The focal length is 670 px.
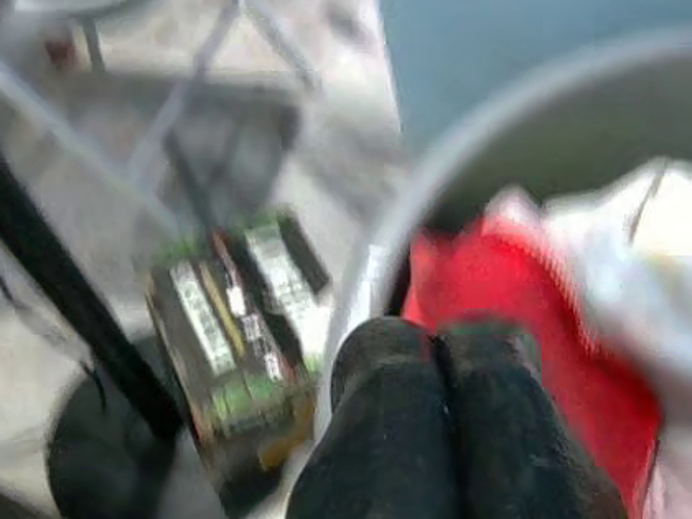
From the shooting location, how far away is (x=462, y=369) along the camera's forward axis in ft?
0.250

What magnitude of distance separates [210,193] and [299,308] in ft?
1.335

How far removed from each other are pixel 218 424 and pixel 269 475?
0.165 metres

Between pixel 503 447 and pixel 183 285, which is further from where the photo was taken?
pixel 183 285

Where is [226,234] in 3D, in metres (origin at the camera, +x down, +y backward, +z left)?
(-0.029, -0.842, 0.148)

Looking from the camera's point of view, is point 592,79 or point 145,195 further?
point 145,195

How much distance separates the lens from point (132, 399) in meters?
0.761

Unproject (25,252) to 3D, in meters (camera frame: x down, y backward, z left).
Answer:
(-0.004, -0.559, 0.261)

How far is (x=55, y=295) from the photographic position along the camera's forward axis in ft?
1.993

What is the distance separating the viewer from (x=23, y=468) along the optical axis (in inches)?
33.81

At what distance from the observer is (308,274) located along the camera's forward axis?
2.636 ft

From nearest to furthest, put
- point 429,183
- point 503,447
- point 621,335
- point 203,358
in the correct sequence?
point 503,447 → point 621,335 → point 429,183 → point 203,358

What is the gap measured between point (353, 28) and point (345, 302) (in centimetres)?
121.4

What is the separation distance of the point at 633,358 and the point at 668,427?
0.019m

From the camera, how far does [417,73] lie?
0.305m

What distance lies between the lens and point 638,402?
0.162 m

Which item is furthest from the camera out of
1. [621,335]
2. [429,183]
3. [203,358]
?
[203,358]

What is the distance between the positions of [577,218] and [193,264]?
66.5 centimetres

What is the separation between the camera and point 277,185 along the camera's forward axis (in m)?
1.102

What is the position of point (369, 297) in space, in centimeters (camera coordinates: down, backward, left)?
(1.2, -20.7, -0.8)

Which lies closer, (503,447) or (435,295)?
(503,447)

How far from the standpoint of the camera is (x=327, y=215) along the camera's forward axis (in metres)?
1.056

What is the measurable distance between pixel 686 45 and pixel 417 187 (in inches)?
5.18
